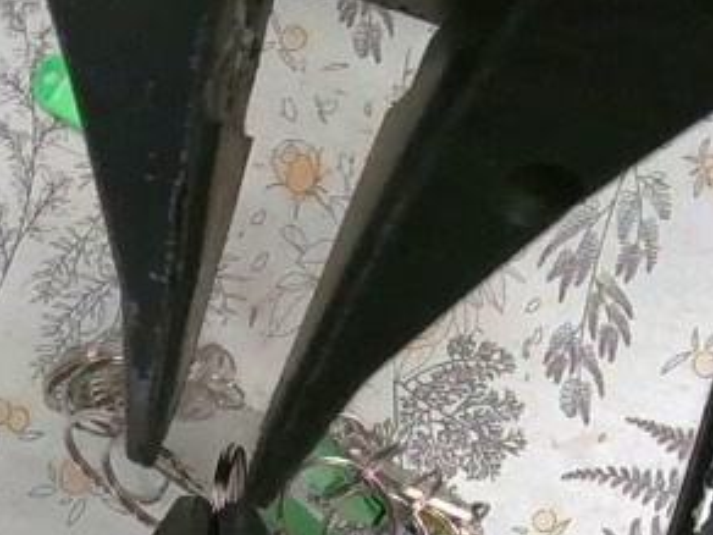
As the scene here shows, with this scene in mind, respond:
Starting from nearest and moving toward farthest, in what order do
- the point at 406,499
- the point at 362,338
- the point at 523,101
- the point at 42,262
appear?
the point at 523,101, the point at 362,338, the point at 406,499, the point at 42,262

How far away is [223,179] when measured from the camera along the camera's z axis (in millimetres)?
114

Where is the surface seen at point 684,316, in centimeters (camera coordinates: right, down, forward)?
(10.6, 1.7, 32.5)

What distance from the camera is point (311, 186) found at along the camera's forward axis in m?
0.336

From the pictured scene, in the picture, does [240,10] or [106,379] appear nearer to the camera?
[240,10]

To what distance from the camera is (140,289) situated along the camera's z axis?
0.118 m

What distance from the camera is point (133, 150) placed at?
10.2 cm

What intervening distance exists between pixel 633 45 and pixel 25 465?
0.962 feet

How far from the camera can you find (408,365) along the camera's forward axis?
12.75 inches

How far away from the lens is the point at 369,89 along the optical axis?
0.341 m

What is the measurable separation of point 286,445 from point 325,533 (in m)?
0.172

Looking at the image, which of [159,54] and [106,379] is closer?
[159,54]

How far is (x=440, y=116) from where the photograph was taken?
9.1 centimetres

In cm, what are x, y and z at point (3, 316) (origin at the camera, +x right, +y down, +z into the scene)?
(-12.7, 1.7, 33.0)

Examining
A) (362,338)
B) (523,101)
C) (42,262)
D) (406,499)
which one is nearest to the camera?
(523,101)

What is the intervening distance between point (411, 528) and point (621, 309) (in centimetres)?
10.0

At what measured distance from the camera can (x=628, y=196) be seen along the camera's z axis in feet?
1.091

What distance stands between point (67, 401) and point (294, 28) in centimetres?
15.3

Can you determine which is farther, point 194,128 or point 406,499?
point 406,499

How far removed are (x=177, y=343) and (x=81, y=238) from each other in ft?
0.731

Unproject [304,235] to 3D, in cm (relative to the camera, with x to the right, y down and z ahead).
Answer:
(-1.9, -1.0, 33.3)

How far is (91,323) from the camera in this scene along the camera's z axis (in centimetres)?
32.9

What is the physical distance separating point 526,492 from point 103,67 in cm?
25.4
